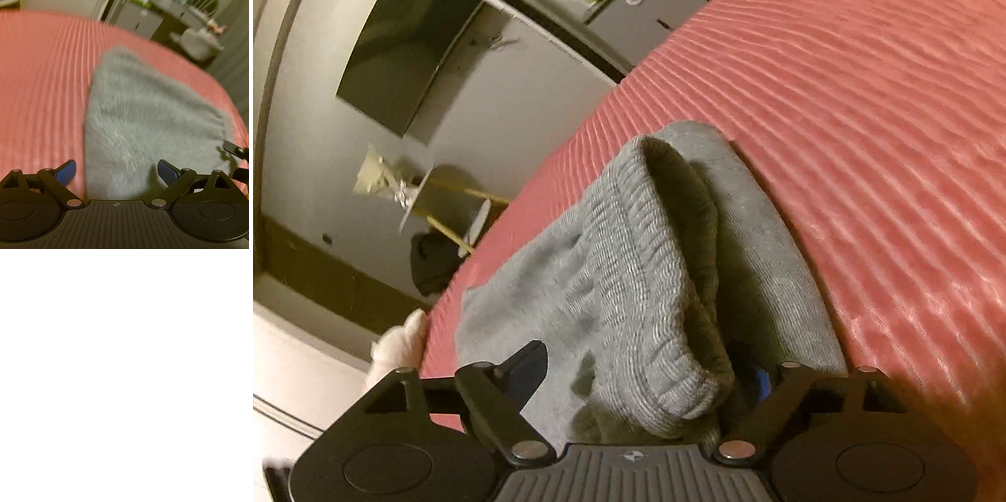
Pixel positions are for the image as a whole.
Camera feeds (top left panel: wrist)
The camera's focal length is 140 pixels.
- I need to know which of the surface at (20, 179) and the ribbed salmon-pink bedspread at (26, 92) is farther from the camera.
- the ribbed salmon-pink bedspread at (26, 92)
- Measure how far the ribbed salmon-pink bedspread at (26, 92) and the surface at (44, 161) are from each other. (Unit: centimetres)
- roughly 9.5 centimetres
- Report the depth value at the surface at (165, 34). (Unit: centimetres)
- roughly 121.7 centimetres
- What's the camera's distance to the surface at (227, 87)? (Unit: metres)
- roughly 1.107 metres
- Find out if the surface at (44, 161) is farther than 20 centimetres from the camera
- no
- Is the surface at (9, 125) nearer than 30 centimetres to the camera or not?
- yes
